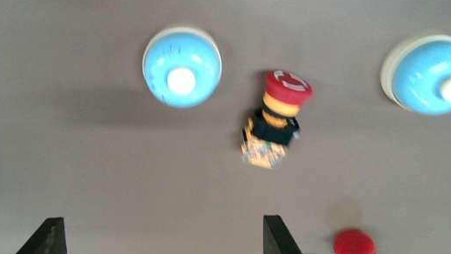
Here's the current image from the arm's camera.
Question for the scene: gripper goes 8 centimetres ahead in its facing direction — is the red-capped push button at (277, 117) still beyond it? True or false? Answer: True
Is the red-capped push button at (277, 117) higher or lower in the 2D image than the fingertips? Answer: Higher
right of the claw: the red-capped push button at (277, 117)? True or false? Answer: True
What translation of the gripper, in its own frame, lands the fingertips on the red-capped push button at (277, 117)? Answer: Right by 8.5 centimetres / up by 3.3 centimetres / forward by 11.0 centimetres
